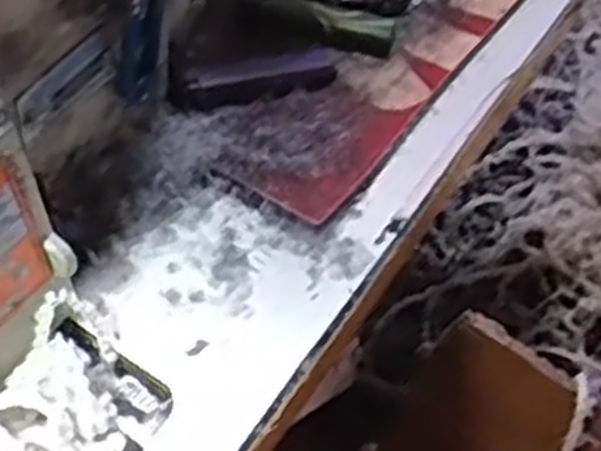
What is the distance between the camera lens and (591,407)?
0.489 m

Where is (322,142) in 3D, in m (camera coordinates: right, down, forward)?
(0.010, -0.039, 0.459)

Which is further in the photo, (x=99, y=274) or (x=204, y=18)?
(x=204, y=18)

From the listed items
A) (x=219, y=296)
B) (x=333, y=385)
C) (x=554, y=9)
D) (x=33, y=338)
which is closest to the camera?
(x=33, y=338)

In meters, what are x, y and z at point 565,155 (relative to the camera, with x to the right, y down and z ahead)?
(0.200, -0.055, 0.781)

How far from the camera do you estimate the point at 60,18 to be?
0.345 meters

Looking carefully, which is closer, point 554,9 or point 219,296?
point 219,296

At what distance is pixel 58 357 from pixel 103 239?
0.241 ft

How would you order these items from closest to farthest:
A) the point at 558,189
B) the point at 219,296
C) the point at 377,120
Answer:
the point at 219,296
the point at 377,120
the point at 558,189

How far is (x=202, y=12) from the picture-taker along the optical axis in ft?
1.616

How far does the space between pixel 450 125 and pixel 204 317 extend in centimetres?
16.5

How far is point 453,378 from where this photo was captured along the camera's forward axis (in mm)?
551

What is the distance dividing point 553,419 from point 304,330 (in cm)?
17.5

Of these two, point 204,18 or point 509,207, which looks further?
point 509,207

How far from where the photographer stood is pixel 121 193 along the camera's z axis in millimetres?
419

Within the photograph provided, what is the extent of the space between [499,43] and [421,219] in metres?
0.128

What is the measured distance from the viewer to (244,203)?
441 millimetres

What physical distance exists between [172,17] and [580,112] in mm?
452

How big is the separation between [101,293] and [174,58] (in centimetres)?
12.5

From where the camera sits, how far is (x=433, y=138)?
1.577ft

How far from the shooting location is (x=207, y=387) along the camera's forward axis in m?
0.387

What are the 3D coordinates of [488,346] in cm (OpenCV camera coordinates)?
(9.3, 6.0, 51.4)

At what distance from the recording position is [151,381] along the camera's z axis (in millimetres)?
386
